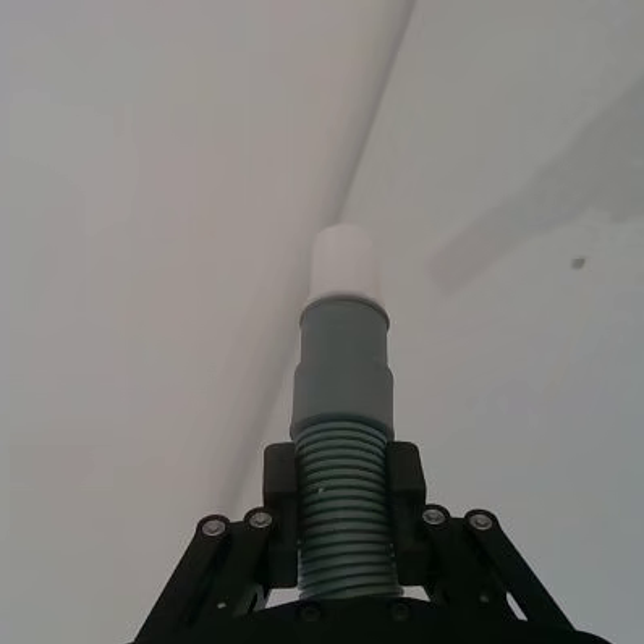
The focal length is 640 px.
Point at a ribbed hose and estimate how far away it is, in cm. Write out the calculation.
Location: (347, 538)
Edges: (302, 510), (386, 508)
Apparent span = sqrt((386 - 302)^2 + (510 - 508)^2) = 84 px
Actual span: about 2.0 cm
Depth = focal length * actual span / apparent span = 640 * 2.0 / 84 = 15.2 cm
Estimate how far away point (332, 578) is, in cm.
14.3
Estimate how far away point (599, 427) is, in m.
0.234
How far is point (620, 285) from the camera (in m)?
0.257
